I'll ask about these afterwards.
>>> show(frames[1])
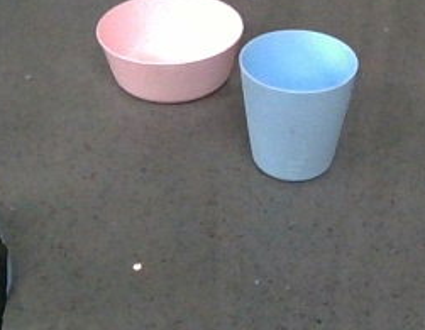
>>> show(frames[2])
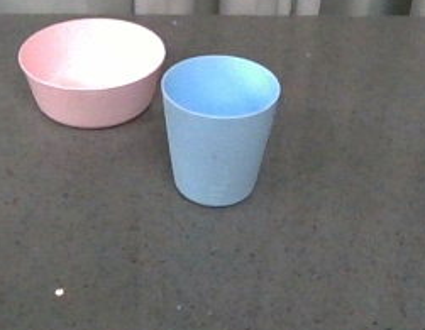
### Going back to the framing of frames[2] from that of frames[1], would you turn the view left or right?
right

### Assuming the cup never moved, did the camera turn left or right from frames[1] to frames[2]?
right

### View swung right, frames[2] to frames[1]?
no

